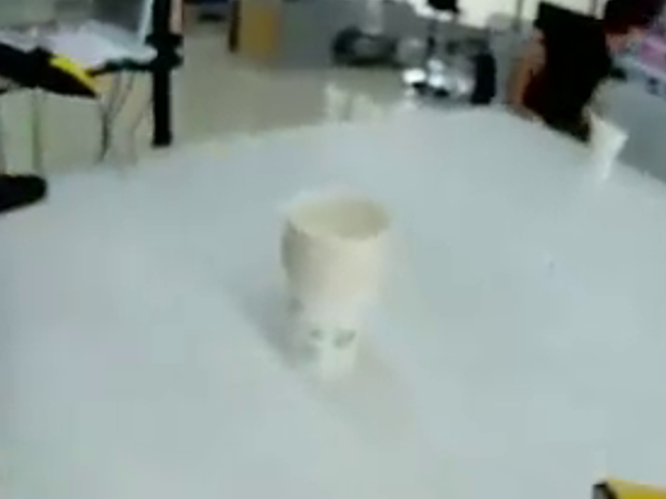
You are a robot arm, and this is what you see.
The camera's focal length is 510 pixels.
[request] how long the cup at [335, 250] in real life
In centimeters, please. A rough figure will do.
[reply] 13 cm.
[request] Judging by the image, how wide do you think the cup at [335, 250] is? In centimeters, please. A rough figure will do.
[reply] 6 cm.
